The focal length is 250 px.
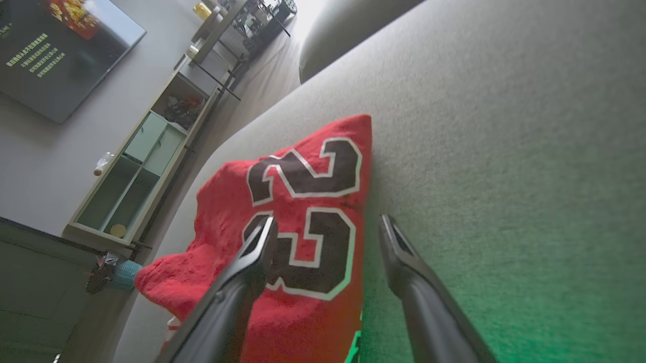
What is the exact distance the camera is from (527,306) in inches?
3.53

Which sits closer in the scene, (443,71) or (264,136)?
(443,71)

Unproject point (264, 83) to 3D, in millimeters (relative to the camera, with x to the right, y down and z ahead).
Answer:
(-461, -781, 2009)

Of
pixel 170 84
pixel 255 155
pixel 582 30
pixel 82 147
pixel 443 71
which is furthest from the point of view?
pixel 170 84

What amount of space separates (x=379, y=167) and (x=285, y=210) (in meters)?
0.07

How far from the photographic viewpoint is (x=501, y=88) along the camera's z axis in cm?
13.9

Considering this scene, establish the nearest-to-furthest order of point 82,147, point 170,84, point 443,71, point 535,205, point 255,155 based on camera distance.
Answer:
point 535,205 → point 443,71 → point 255,155 → point 82,147 → point 170,84

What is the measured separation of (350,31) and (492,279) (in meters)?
0.49

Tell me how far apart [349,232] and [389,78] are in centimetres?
15.4

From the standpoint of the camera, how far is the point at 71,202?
1.87 m

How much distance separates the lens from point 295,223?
0.442ft

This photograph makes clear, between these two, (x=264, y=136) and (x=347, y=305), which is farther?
(x=264, y=136)

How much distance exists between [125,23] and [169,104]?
833mm

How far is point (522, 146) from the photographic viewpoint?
0.383 ft

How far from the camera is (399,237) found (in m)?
0.09

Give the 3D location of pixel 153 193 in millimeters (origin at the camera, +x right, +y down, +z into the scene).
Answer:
(-1351, 97, 1994)

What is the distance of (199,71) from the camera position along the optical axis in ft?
7.97

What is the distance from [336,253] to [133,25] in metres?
3.23

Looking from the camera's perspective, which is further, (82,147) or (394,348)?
(82,147)

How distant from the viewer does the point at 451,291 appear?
0.11 m

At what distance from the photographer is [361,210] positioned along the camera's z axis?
0.434 feet

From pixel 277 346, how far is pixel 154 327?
27.4cm

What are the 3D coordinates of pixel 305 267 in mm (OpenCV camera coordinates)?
(-8, 42, 124)
